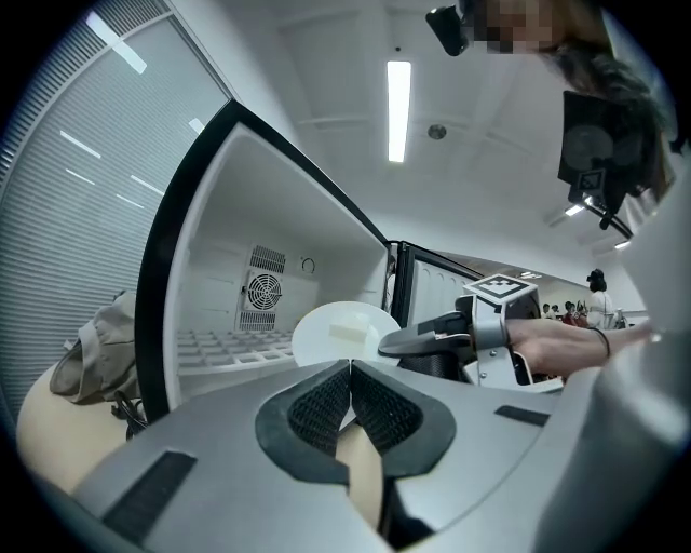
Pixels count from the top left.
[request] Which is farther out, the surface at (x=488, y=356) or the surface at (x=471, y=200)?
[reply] surface at (x=471, y=200)
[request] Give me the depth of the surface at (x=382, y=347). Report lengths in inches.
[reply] 6.5
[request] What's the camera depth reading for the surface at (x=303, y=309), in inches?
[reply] 17.6
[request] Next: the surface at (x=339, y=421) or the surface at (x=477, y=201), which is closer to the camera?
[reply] surface at (x=339, y=421)
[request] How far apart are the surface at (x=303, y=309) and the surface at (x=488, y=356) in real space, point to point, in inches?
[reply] 16.5
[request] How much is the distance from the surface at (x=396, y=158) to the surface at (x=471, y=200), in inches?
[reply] 73.7
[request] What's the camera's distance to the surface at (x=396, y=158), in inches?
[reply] 67.7
